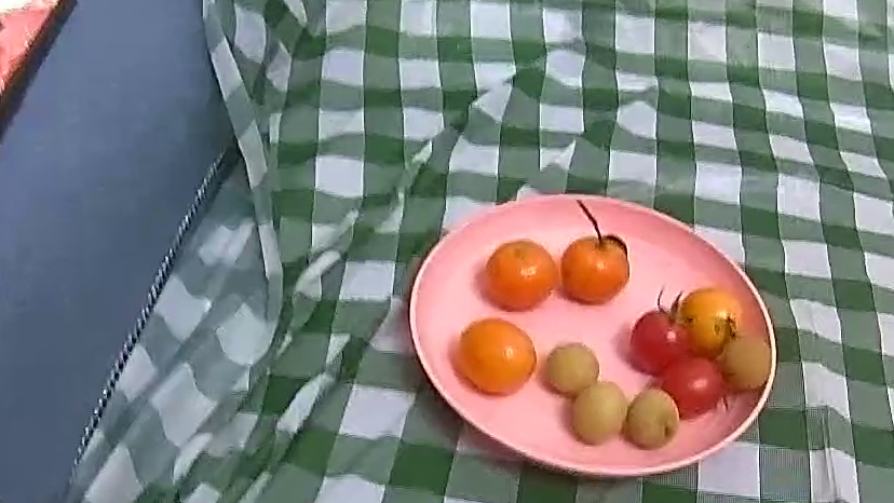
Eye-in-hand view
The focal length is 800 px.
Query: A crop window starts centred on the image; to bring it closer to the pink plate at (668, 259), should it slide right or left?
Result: Right.
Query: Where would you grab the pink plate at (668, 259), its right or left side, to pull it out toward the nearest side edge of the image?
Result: Right.
